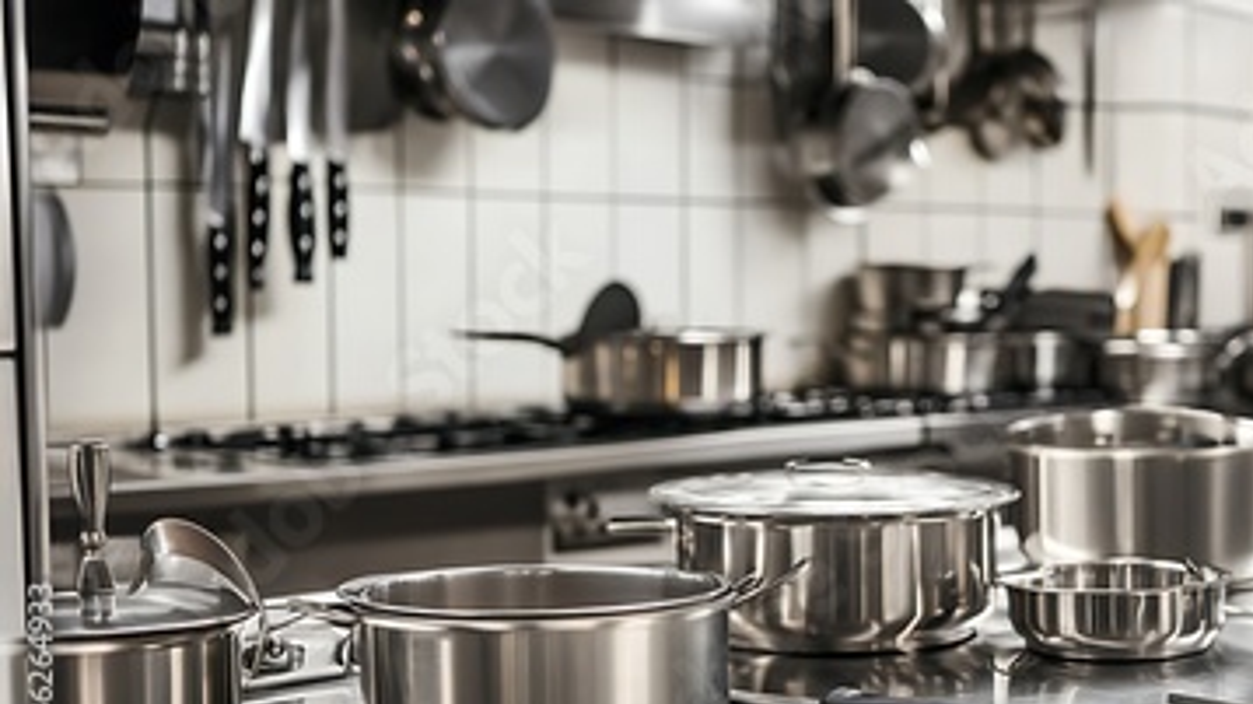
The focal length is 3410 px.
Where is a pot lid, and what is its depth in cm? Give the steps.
Location: (834, 492)
Edge pixels: (652, 492), (1020, 495)
Size in pixels = √((1020 - 652)² + (495 - 492)²) = 368 px
Physical size ≈ 25.3 cm
Depth = focal length × physical size / size in pixels = 3410 × 25.3 / 368 = 234.4 cm
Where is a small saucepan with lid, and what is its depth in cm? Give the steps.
Location: (848, 551)
Edge pixels: (666, 523), (995, 565)
Size in pixels = √((995 - 666)² + (565 - 523)²) = 332 px
Physical size ≈ 22.5 cm
Depth = focal length × physical size / size in pixels = 3410 × 22.5 / 332 = 231.1 cm
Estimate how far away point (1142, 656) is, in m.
2.331
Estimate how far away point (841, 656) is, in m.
2.336
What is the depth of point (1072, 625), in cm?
232.5
